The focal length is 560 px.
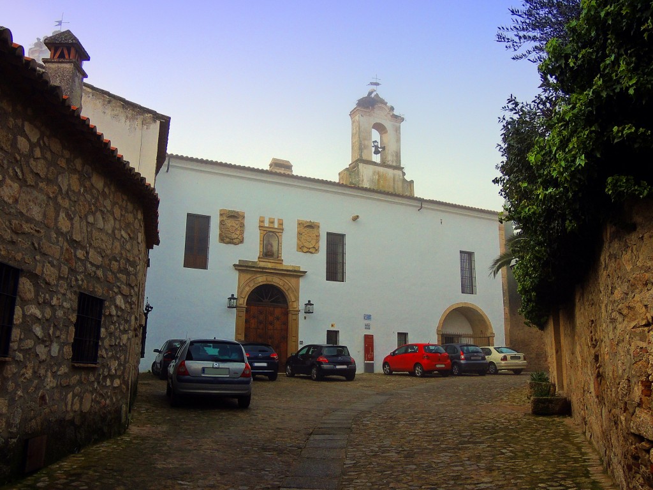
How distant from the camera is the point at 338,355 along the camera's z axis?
63.6 ft

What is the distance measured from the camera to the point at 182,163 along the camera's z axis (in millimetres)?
22531

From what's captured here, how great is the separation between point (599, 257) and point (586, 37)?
2.20m

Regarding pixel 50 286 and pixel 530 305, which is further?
pixel 530 305

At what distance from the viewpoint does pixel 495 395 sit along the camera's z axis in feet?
44.9

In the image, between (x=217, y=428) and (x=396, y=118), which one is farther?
(x=396, y=118)

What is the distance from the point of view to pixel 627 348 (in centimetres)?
434

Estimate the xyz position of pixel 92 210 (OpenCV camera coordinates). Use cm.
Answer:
(-270, -40, 646)

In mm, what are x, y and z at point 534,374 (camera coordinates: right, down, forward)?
(4534, 2835, 12227)

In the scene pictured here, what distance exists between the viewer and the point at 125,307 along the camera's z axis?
810cm

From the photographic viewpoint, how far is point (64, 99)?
513 cm

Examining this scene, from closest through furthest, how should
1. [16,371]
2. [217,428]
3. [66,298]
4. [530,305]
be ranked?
[16,371], [66,298], [217,428], [530,305]

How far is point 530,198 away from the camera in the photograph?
7137 millimetres

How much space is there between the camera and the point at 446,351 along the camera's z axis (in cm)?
2297

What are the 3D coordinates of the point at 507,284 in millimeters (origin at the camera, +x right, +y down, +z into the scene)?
(10524, 2275, 32469)

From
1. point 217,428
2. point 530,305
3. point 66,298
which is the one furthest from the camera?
point 530,305

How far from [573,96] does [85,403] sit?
590cm

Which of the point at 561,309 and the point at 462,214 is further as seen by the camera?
the point at 462,214

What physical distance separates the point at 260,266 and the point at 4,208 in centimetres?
1850

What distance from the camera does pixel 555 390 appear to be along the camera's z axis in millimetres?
11312

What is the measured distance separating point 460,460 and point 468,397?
767 centimetres

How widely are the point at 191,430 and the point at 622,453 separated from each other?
5793 mm

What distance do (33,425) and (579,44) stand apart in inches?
229
